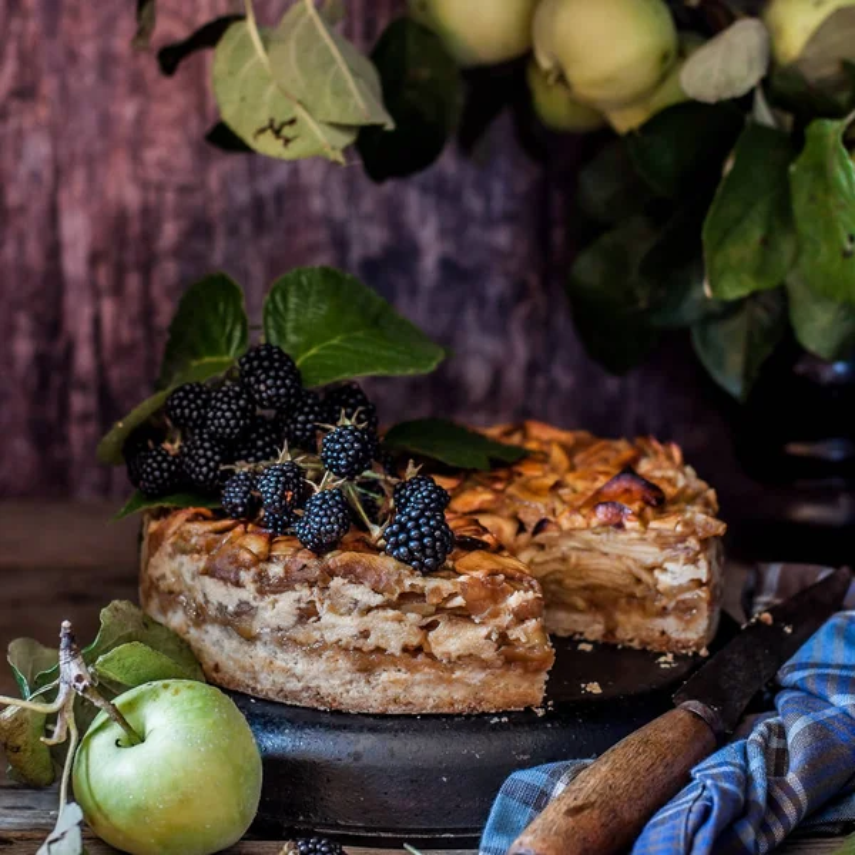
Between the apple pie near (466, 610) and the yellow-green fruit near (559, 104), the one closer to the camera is the apple pie.
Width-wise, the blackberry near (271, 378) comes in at 2.0 centimetres.
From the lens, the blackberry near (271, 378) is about 75.2 centimetres away.
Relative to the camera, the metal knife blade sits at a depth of 74.7 centimetres.
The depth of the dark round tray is 68.7 centimetres.
